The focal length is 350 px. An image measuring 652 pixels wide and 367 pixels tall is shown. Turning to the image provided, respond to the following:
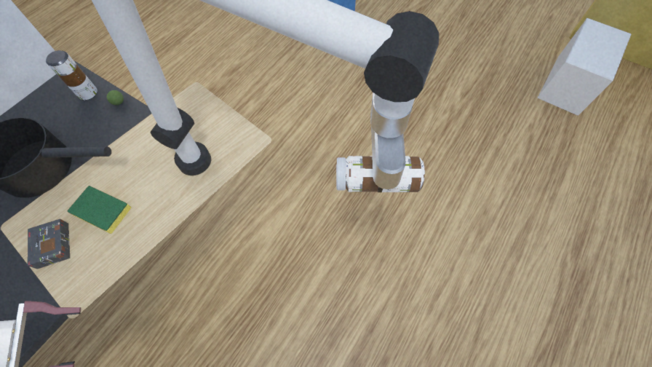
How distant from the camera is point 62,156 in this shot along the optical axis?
79.0 centimetres

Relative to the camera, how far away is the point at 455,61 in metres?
1.96

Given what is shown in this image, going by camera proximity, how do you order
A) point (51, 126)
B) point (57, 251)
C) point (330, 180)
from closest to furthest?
1. point (57, 251)
2. point (51, 126)
3. point (330, 180)

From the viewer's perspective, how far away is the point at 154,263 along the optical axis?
146.0 cm

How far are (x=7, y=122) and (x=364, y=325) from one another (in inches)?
48.78

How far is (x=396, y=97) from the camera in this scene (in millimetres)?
380

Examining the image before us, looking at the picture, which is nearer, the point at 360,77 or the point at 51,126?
the point at 51,126

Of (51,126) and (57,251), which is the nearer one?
(57,251)

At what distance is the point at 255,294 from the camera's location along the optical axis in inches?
55.11

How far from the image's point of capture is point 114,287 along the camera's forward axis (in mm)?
1415

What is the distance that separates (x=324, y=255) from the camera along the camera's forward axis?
4.823 feet

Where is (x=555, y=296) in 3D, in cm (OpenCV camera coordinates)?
(90.0, 44.1, 138.9)

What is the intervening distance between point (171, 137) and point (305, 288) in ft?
2.90

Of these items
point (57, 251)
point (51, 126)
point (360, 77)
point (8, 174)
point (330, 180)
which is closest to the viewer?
point (57, 251)

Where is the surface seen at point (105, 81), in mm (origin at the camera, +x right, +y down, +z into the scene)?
(-635, -294, 1019)

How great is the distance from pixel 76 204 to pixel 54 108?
0.35m

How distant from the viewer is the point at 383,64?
34.9 centimetres

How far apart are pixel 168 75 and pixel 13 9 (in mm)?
932

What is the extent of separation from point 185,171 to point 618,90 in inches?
85.78

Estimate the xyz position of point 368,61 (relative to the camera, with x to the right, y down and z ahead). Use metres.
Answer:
(0.043, -0.122, 0.356)

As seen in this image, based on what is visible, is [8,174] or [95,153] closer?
[95,153]

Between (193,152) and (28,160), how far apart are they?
1.464 feet

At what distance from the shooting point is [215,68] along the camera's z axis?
195.2 cm
